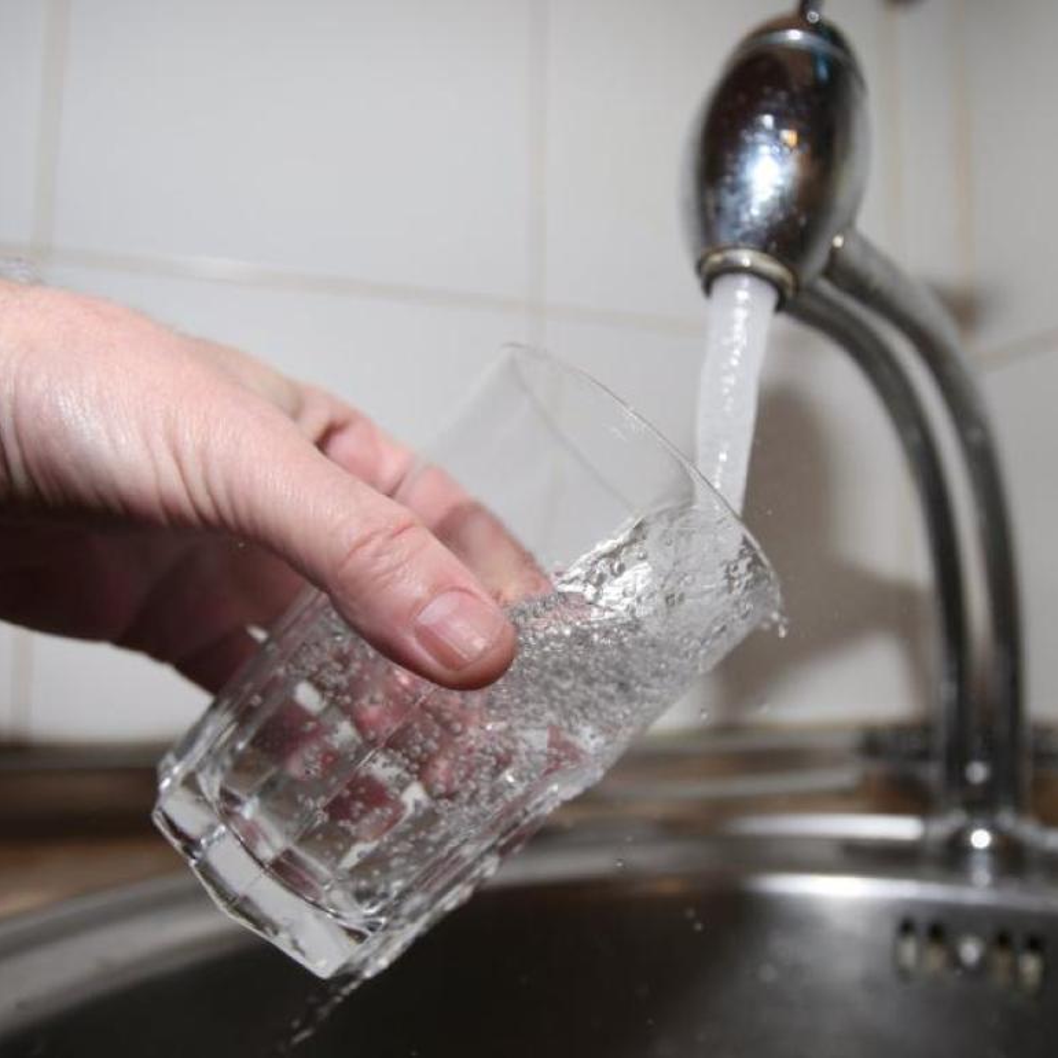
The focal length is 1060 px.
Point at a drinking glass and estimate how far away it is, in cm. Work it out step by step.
Pixel: (422, 759)
Edges: (232, 913), (679, 455)
Size in the image = sqrt((679 - 232)**2 + (913 - 455)**2) = 640 px
Actual size ~ 12.6 cm
Distance = focal length * actual size / size in the image = 1060 * 12.6 / 640 = 20.9 cm
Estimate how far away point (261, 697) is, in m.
0.223
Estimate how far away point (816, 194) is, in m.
0.245
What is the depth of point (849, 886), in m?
0.317
